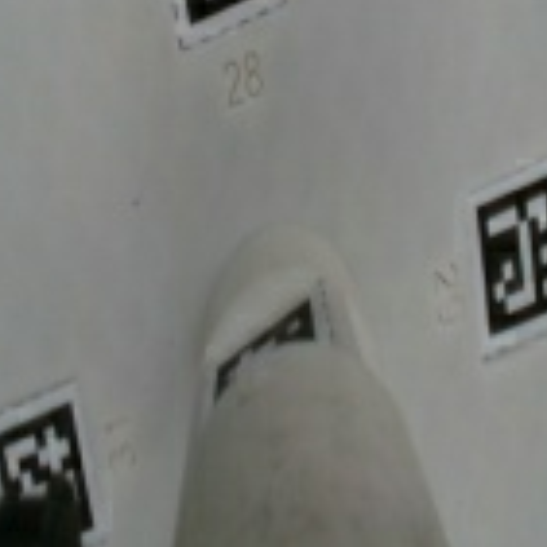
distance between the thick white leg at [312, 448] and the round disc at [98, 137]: 8.9 centimeters
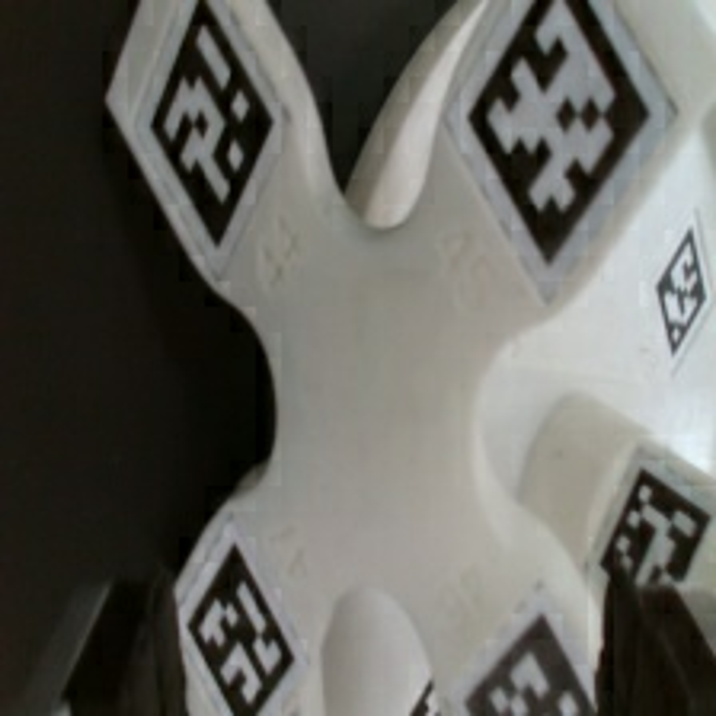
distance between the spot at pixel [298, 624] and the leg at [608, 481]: 9.2 centimeters
